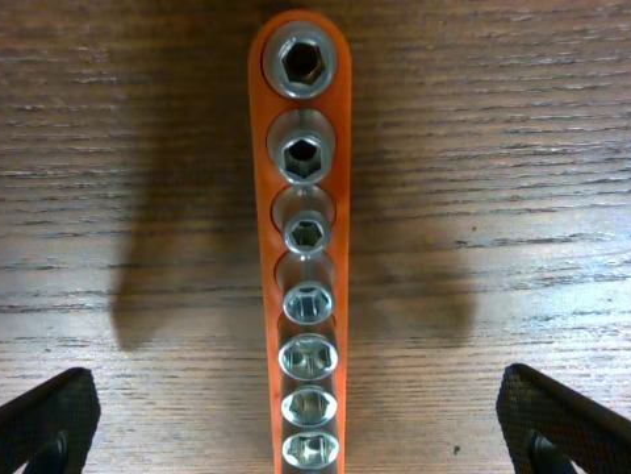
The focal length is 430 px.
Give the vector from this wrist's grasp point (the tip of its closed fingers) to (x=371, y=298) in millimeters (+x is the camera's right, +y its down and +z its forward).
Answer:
(17, -20, 3)

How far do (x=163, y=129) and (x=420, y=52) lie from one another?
0.159 feet

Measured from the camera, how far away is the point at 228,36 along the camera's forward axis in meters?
0.073

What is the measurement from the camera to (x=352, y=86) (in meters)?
0.077

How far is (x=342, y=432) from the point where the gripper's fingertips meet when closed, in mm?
18

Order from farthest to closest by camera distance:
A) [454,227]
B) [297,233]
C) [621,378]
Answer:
[621,378]
[454,227]
[297,233]

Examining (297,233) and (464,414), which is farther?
(464,414)

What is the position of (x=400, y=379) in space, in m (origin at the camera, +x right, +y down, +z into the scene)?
(0.022, 0.037, 0.110)

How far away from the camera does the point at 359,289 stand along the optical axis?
97mm

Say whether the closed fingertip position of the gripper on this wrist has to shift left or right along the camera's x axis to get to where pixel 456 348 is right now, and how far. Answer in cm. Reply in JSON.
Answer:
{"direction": "right", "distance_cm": 3.9}

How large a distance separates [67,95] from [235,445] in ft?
0.322

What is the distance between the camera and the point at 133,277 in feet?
0.307

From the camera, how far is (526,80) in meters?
0.078

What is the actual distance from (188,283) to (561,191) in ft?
0.267

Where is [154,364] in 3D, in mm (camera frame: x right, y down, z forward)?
(-40, 32, 105)

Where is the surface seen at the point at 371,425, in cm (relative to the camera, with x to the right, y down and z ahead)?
(1.5, 5.2, 11.7)

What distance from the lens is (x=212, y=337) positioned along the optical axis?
0.102m

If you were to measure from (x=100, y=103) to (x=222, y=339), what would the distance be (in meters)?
0.058

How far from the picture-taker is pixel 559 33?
2.93 inches

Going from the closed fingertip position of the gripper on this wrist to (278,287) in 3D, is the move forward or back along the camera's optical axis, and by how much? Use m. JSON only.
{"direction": "back", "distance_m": 0.017}

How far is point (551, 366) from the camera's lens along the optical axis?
0.110 meters

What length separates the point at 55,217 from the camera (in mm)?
87

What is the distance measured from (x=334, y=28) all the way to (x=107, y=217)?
2.30 inches

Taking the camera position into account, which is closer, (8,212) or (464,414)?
(8,212)

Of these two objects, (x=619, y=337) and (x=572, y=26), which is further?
(x=619, y=337)

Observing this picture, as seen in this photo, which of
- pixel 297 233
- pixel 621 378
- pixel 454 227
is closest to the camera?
pixel 297 233

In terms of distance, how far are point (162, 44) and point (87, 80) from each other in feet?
0.051
